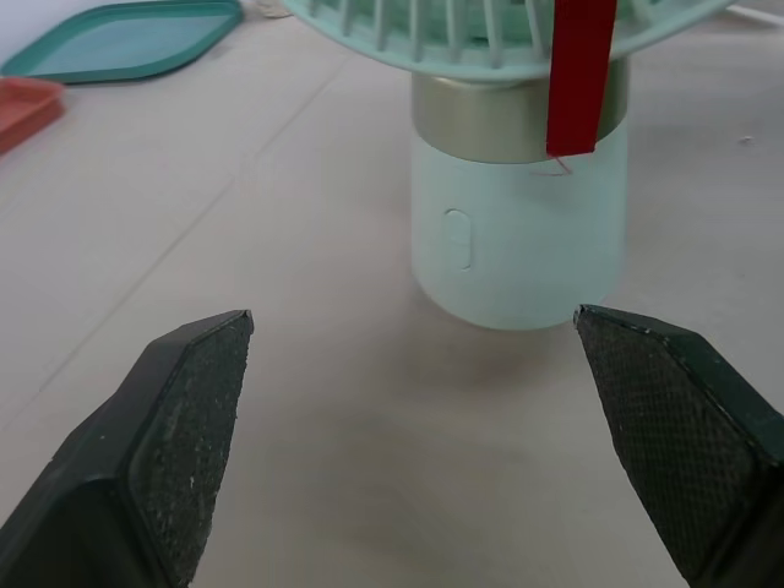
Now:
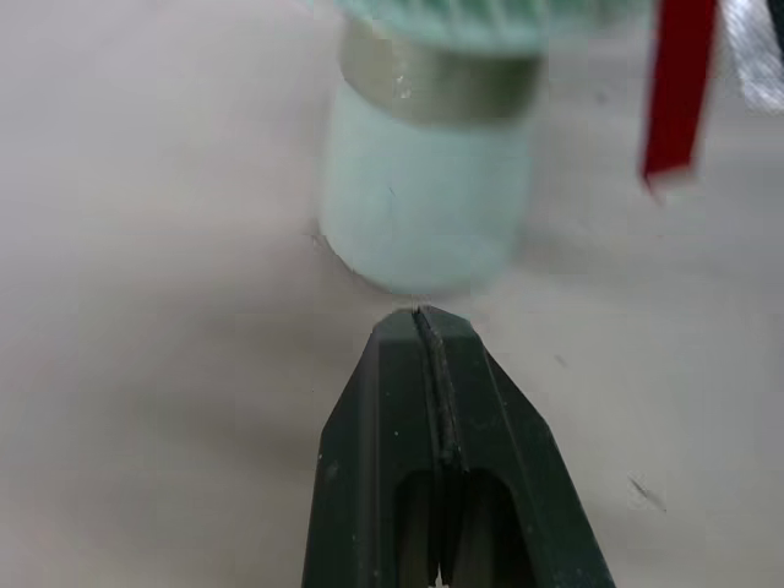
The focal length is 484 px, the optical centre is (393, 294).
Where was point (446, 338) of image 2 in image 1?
on the gripper
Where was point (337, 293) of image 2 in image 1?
[504, 357]
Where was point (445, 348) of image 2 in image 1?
on the gripper
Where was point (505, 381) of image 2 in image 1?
on the gripper
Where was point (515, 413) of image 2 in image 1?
on the gripper
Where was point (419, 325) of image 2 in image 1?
on the gripper
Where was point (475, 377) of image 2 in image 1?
on the gripper
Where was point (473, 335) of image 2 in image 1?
on the gripper
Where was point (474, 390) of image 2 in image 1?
on the gripper
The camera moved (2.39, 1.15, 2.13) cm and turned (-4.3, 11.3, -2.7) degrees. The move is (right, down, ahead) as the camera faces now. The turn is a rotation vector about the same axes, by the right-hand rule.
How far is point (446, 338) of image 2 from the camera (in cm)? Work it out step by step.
In image 1: it moves with the camera, so can't triangulate
Depth ≈ 7.5 cm
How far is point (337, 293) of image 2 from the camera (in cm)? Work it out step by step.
In image 1: (504, 357)
Lens distortion: small
Corrected for the turn = (504, 357) rotated by (4.3, -11.3, 2.7) degrees = (404, 322)
Shift in x = 404 - 337 = 67 px
Pixels from centre = 404 - 393 = 11 px
Depth = (focal length · move right - pixels from centre · move ahead) / shift = (484 · 2.39 - 11 · 2.13) / 67 = (1156.76 - 23.43) / 67 = 1133.33 / 67 = 16.9 cm
